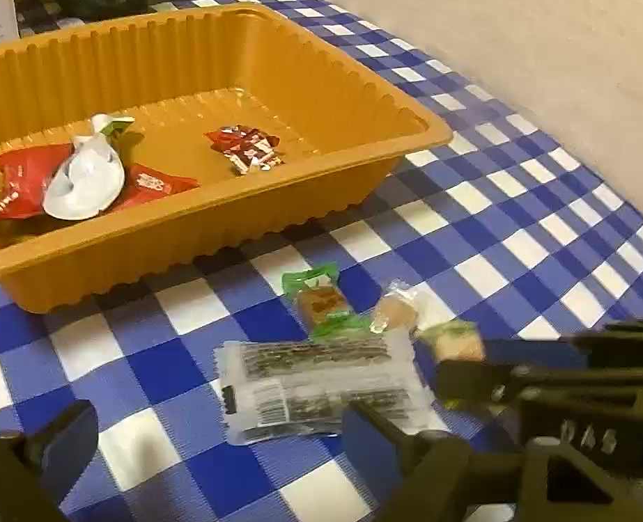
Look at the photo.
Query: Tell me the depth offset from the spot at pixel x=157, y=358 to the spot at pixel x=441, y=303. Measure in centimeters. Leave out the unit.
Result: 6.5
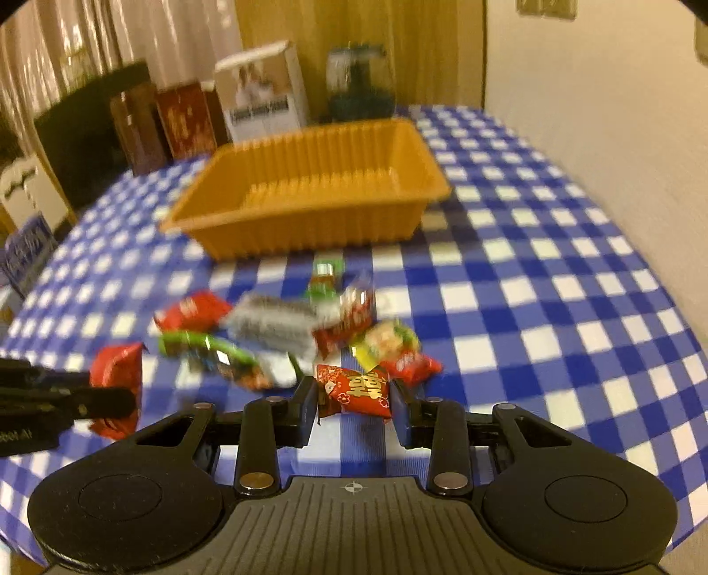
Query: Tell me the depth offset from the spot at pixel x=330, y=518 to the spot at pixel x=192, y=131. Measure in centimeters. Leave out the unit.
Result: 48.5
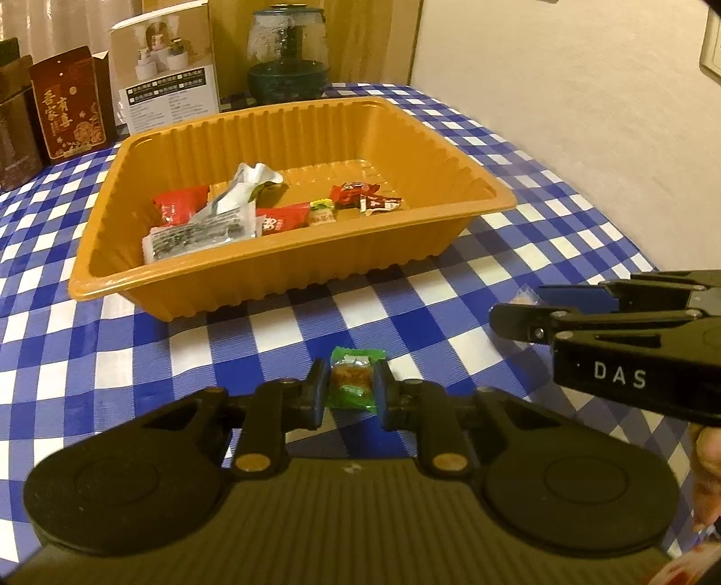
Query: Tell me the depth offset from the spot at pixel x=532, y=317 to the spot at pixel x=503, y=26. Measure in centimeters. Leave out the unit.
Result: 21.8
